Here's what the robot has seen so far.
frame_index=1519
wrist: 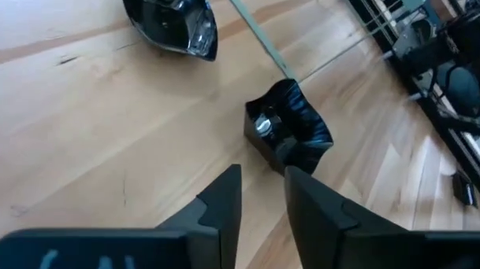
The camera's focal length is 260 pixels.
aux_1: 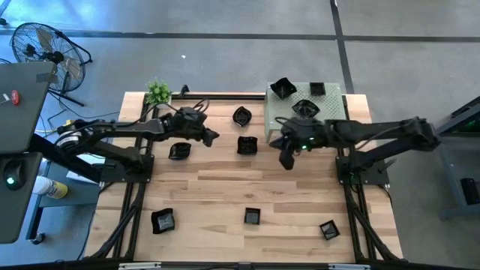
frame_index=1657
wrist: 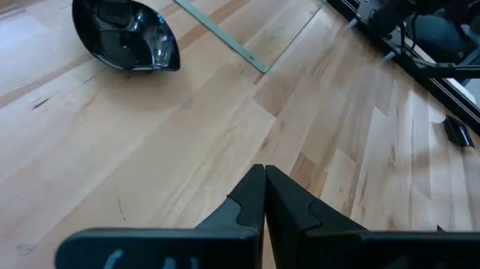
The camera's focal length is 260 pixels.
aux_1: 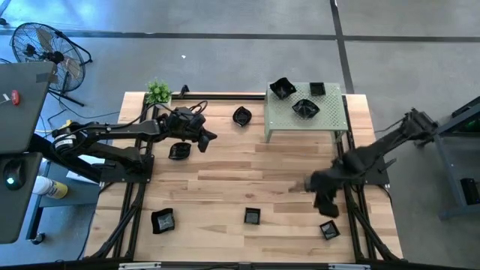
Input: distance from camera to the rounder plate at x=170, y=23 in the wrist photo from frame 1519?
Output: 23.0 cm
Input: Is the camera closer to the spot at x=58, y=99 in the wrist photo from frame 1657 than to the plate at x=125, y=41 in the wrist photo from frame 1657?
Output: Yes
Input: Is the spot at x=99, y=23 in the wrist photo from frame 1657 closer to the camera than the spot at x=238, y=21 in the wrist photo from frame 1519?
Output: Yes
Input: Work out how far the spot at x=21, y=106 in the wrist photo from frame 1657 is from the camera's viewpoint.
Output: 19.0 cm
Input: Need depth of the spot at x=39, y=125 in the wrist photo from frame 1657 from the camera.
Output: 18.9 cm
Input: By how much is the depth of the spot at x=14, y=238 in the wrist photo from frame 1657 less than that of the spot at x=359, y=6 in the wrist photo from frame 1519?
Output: 35.9 cm
